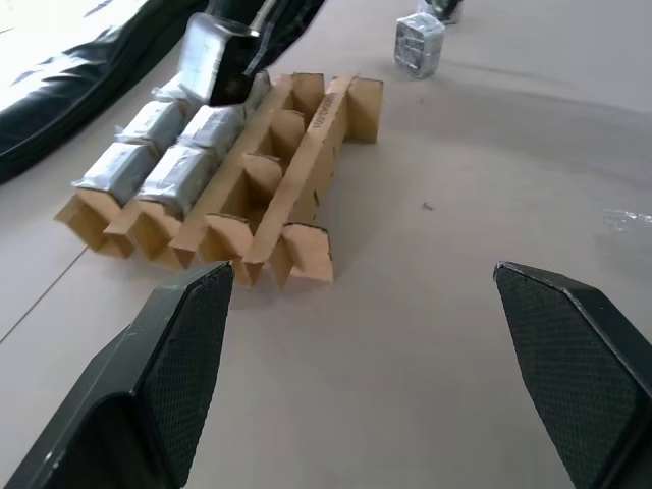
How far does the surface at column 292, row 97 lie from the point of view of this shot? Reply in plain English. -> About 11.9in.
From where this photo was taken, how far away is the surface at column 204, row 196? Reply in plain English. -> About 9.1in from the camera.
Camera distance of the surface at column 416, row 223? Reply in plain English. -> It's roughly 10.1in from the lens.
Tell me the distance from the camera to the surface at column 205, row 167. Reply in plain English. -> Depth: 9.4in.
Which is further off, the surface at column 110, row 320 or the surface at column 273, row 93? Reply in plain English. -> Farther: the surface at column 273, row 93
Checking: how far is the surface at column 336, row 89 from my camera right now? Reply in plain English. -> The surface at column 336, row 89 sits about 11.5in away.
